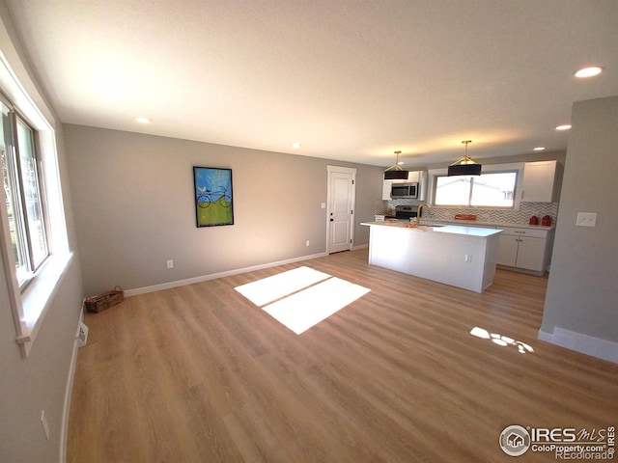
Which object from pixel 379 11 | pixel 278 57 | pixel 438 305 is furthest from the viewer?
pixel 438 305

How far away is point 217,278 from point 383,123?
139 inches

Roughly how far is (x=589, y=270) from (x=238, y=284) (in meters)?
4.18

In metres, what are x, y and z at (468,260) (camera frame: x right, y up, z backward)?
(2.47, -0.46, -3.76)

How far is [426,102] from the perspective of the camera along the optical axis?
2.25 m

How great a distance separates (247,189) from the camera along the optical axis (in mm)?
4445

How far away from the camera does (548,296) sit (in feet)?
8.13

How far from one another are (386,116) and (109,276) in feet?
13.4

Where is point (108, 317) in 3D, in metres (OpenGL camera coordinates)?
(-2.38, -1.03, -2.89)

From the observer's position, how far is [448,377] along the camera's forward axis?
6.44ft

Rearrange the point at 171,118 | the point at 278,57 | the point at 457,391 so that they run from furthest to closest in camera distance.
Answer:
the point at 171,118
the point at 457,391
the point at 278,57

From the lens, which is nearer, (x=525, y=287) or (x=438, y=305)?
(x=438, y=305)

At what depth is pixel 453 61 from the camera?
1569 mm

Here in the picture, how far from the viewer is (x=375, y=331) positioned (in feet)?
8.63

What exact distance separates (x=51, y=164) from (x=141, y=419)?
93.7 inches

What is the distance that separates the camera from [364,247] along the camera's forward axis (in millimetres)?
6844

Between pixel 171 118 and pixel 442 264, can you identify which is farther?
pixel 442 264

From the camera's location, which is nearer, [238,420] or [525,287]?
[238,420]

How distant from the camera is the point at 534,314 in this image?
3.00 m

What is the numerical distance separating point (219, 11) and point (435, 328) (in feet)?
10.5

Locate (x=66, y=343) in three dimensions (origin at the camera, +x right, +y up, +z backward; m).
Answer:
(-1.89, -0.87, -1.89)

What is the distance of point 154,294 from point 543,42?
15.2 ft

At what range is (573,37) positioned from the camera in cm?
132
